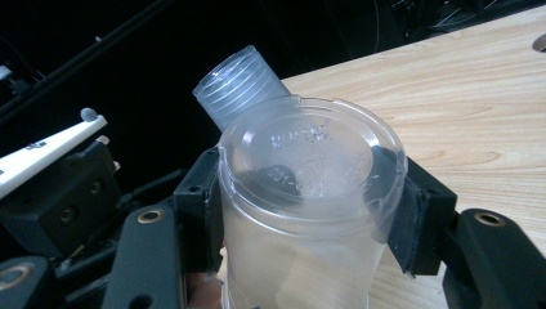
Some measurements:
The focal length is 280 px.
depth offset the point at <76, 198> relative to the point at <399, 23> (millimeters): -1373
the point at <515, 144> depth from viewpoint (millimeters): 227
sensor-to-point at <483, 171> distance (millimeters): 226
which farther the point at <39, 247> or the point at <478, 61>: point at <478, 61>
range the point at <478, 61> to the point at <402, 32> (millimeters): 1389
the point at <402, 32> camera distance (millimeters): 1518
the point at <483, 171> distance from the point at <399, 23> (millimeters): 1561
